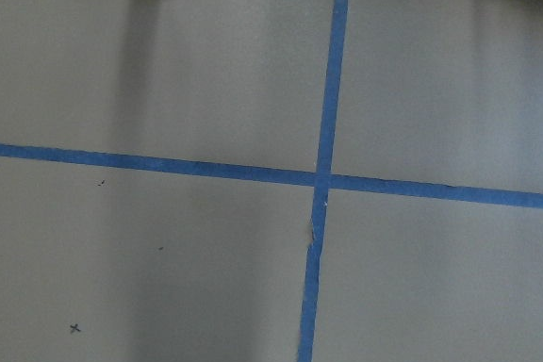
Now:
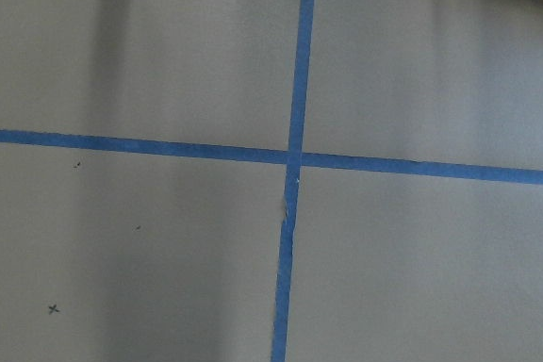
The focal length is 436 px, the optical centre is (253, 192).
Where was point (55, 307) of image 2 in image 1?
[76, 326]
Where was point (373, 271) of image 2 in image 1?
[403, 301]
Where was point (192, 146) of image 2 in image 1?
[218, 166]
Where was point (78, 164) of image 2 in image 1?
[102, 182]
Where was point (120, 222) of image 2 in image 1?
[143, 242]
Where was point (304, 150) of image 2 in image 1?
[332, 172]
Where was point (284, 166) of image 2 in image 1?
[311, 188]
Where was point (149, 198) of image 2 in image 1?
[173, 218]
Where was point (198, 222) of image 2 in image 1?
[222, 245]
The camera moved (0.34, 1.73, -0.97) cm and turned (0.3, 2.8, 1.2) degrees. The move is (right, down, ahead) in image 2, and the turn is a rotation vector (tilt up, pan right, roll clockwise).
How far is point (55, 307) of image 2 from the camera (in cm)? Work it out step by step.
Same point in image 1: (76, 326)
Lens distortion: small
Without the rotation = (76, 326) rotated by (-0.3, -2.8, -1.2) degrees = (53, 335)
Disparity in y = 335 − 307 = 28 px
Pixels from centre = 335 − 192 = 143 px
Depth = (focal length × move down − pixels from centre × move ahead) ÷ disparity = (436 × 1.73 − 143 × (-0.97)) ÷ 28 = (754.28 − (-138.71)) ÷ 28 = 892.99 ÷ 28 = 31.9 cm
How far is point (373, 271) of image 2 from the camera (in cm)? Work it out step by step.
Same point in image 1: (403, 301)
Lens distortion: small
Without the rotation = (403, 301) rotated by (-0.3, -2.8, -1.2) degrees = (382, 299)
Disparity in y = 299 − 271 = 28 px
Pixels from centre = 299 − 192 = 107 px
Depth = (focal length × move down − pixels from centre × move ahead) ÷ disparity = (436 × 1.73 − 107 × (-0.97)) ÷ 28 = (754.28 − (-103.79)) ÷ 28 = 858.07 ÷ 28 = 30.6 cm
